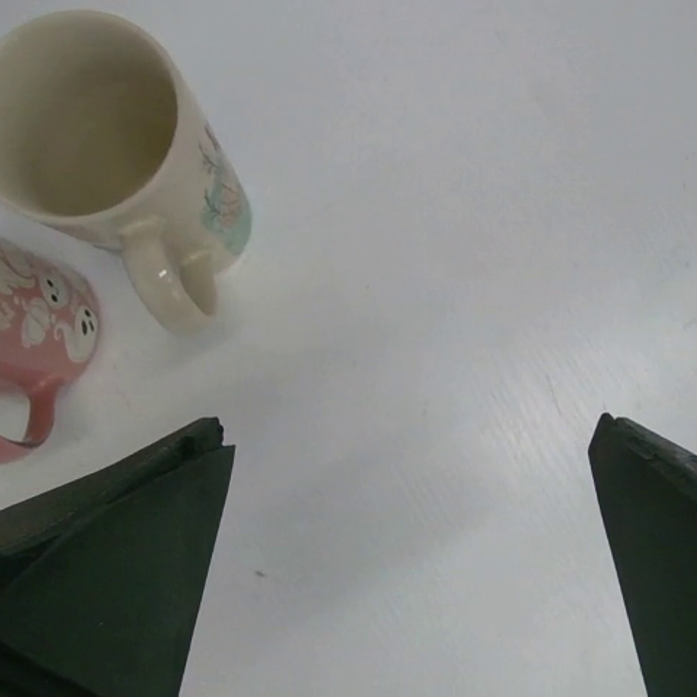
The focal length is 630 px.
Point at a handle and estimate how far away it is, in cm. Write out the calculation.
Position in the image: (173, 286)
Edges: (153, 219), (191, 332)
Size in the image = √((191 − 153)² + (332 − 219)²) = 119 px
True size ≈ 5.1 cm
Depth = focal length × true size / size in the image = 630 × 5.1 / 119 = 27.0 cm
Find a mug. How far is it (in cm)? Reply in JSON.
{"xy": [92, 148], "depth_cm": 32.2}
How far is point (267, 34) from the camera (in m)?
0.408
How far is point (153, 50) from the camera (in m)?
0.256
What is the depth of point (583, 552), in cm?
36.7
